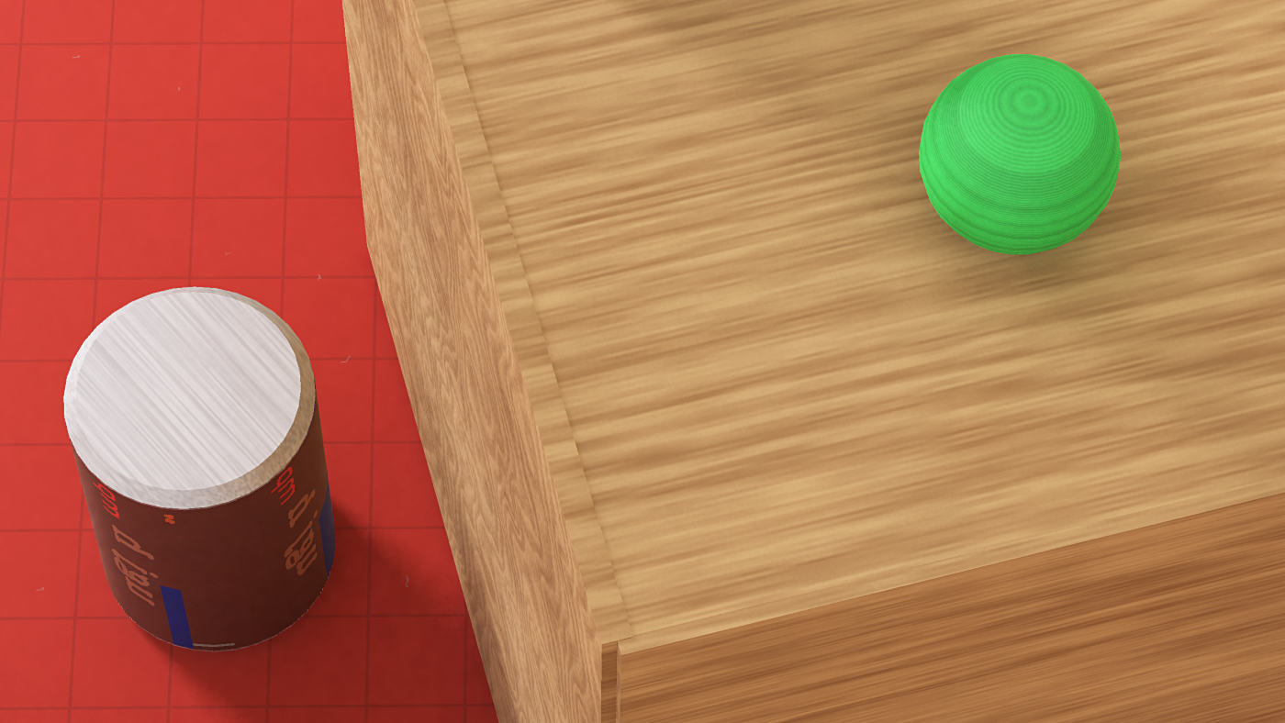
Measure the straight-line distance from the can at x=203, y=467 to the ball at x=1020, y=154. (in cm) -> 33.3
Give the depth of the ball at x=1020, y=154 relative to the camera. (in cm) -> 86.2
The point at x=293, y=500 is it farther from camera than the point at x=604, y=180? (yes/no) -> Yes
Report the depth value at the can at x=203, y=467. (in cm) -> 110.5
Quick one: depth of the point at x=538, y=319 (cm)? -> 88.9
